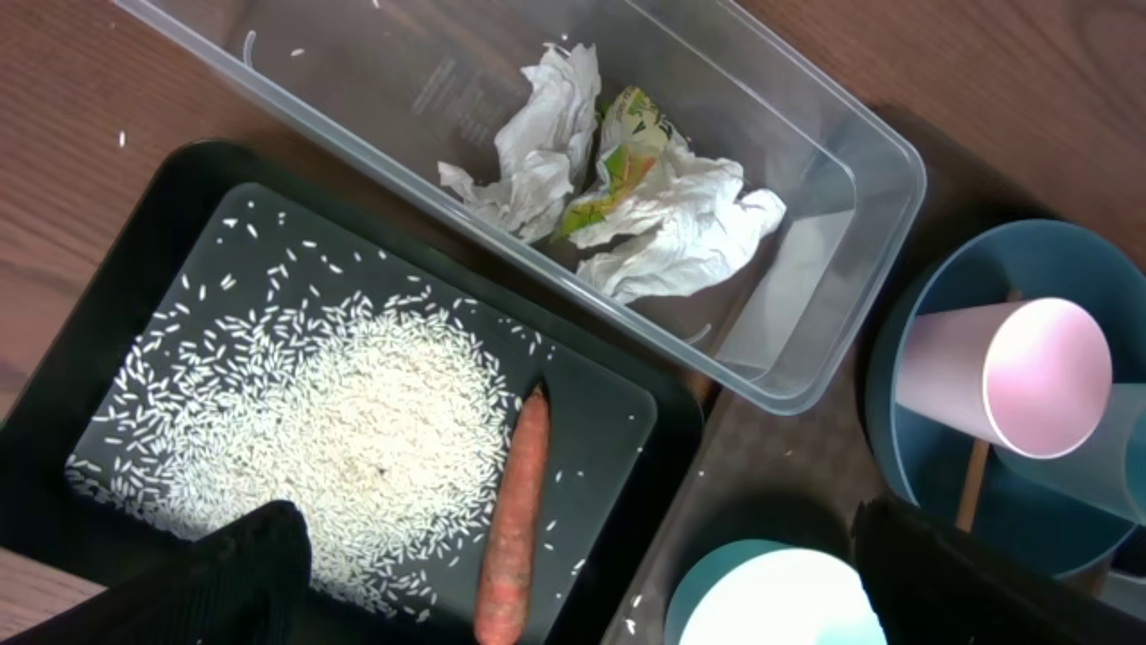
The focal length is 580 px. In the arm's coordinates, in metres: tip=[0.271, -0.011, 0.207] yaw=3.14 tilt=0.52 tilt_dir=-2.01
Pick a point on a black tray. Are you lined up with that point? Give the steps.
Black tray: at (65, 531)
Where the gripper would land: (477, 392)
Error right in the image ~ -0.181 m
Error up in the image ~ -0.058 m
Image right, in the arm's axes = (cos(yaw), sin(yaw)) = (cos(3.14), sin(3.14)) = (-1.000, 0.002)
Image up, in the arm's axes = (-sin(yaw), cos(yaw)) = (-0.002, -1.000)
Move = error right * image right + error up * image up = -0.181 * (-1.000, 0.002) + (-0.058) * (-0.002, -1.000) = (0.181, 0.058) m
Target = tip + move = (0.271, -0.011) + (0.181, 0.058) = (0.452, 0.047) m
Length of the move = sqrt(0.181**2 + 0.058**2) = 0.190 m
Lined up (within 0.02 m)? 0.190 >= 0.02, so no
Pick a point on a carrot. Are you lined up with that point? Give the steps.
Carrot: at (507, 565)
Where the gripper would land: (477, 392)
Error right in the image ~ 0.014 m
Error up in the image ~ -0.083 m
Image right, in the arm's axes = (cos(yaw), sin(yaw)) = (cos(3.14), sin(3.14)) = (-1.000, 0.002)
Image up, in the arm's axes = (-sin(yaw), cos(yaw)) = (-0.002, -1.000)
Move = error right * image right + error up * image up = 0.014 * (-1.000, 0.002) + (-0.083) * (-0.002, -1.000) = (-0.014, 0.083) m
Target = tip + move = (0.271, -0.011) + (-0.014, 0.083) = (0.257, 0.072) m
Length of the move = sqrt((-0.014)**2 + 0.083**2) = 0.084 m
Lined up (within 0.02 m)? 0.084 >= 0.02, so no
